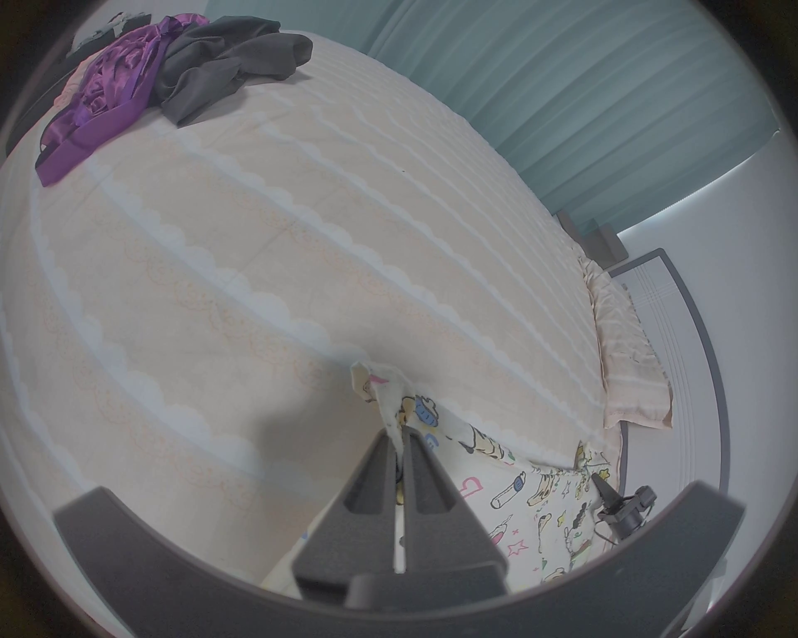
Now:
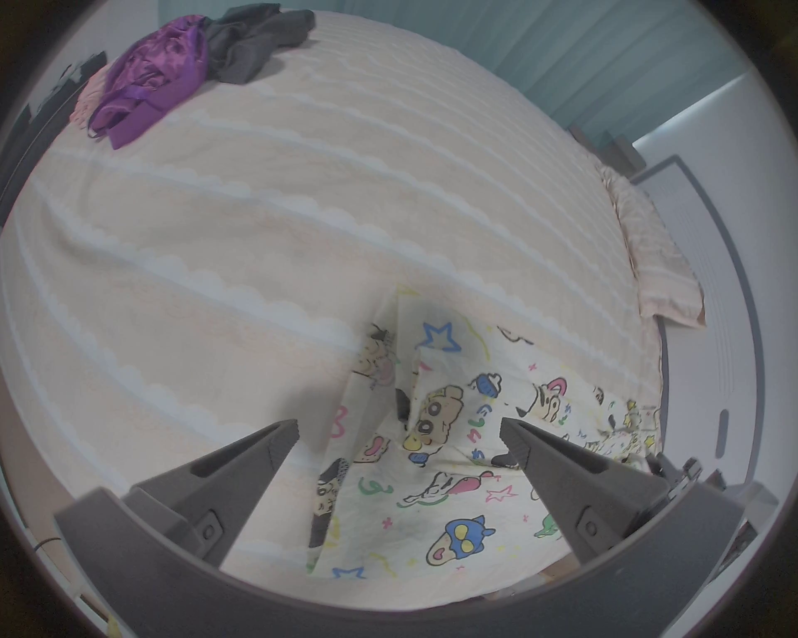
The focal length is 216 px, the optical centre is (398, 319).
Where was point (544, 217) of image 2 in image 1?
[516, 361]
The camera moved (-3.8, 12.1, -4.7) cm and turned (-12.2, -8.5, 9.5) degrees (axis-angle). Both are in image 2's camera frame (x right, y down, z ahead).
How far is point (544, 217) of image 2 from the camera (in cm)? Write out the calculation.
Same point in image 1: (516, 361)
Lens distortion: too large to triangulate
Depth by eye ≈ 25.4 cm
